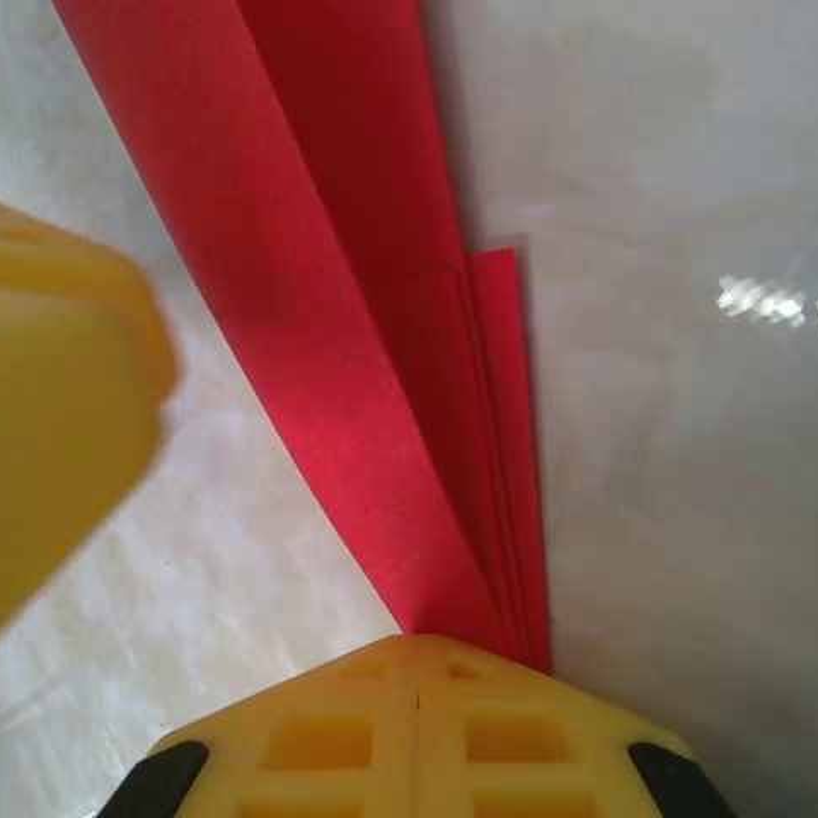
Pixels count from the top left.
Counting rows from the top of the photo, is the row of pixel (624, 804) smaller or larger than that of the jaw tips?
larger

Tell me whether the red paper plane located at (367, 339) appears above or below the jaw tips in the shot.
above

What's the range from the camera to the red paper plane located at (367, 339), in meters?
0.080

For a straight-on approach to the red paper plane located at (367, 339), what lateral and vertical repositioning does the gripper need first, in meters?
left: 0.007 and up: 0.046

